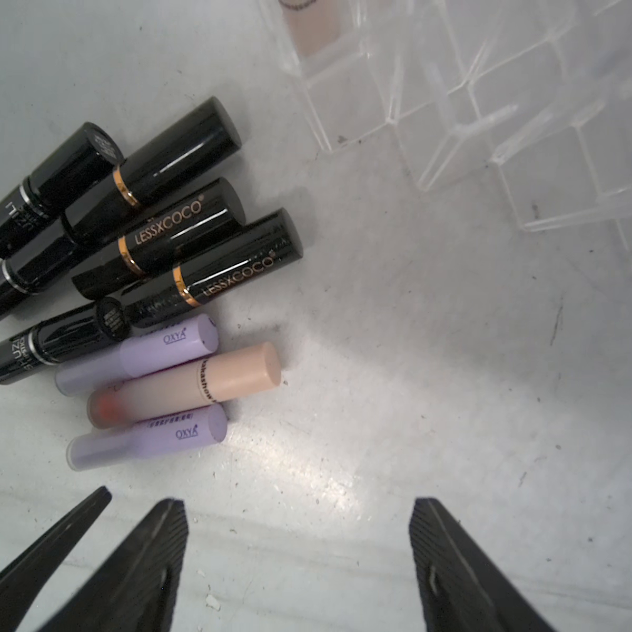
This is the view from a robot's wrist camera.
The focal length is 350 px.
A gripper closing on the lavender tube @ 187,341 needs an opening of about 17 millimetres.
